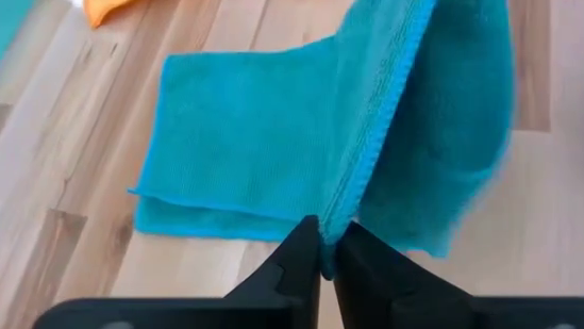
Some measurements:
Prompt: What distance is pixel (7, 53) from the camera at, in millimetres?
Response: It's roughly 347 millimetres from the lens.

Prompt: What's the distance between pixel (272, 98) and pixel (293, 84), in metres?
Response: About 0.019 metres.

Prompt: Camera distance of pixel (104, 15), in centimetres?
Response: Close to 33.6 centimetres.

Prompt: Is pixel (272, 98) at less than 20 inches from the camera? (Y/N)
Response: Y.

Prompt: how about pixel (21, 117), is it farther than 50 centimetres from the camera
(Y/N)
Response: N.

